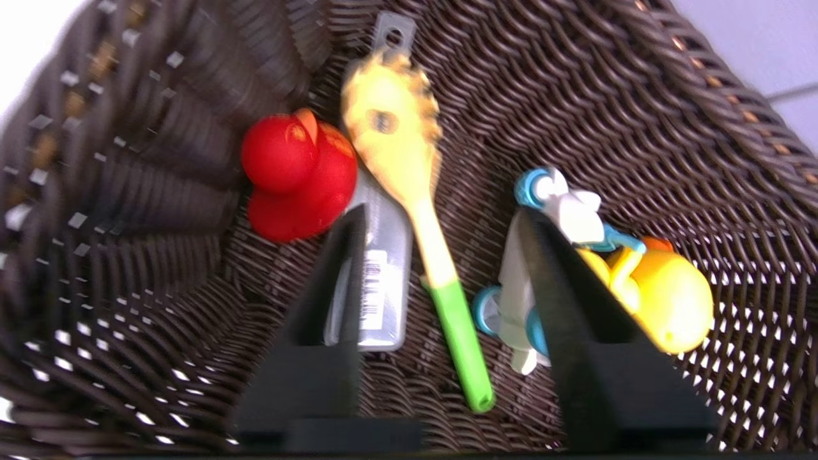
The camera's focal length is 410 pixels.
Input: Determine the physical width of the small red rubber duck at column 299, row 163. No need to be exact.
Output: approximately 4cm
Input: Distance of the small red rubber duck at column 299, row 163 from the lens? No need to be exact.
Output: approximately 15cm
